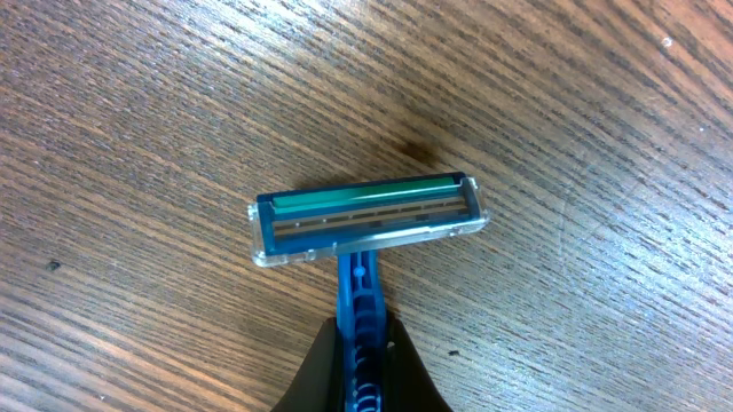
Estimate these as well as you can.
1. How far off is the point at column 218, row 90 from whoever took this picture? Measure in cm. Reply in plain English.
7.7 cm.
2. At what distance from the camera does the point at column 670, row 244 appear? Measure in cm. Reply in plain English.
Depth: 8.9 cm.
3. Find out if the point at column 138, row 246 is farther than 5 cm from the camera
yes
4. Find the distance between the point at column 631, row 89 and the camera. Measure in cm. Reply in plain English.
Somewhere near 7.5 cm.
5. How far away does the point at column 696, row 92 sit from the point where this was shot? Measure in cm. Reply in plain English.
Around 7.6 cm.
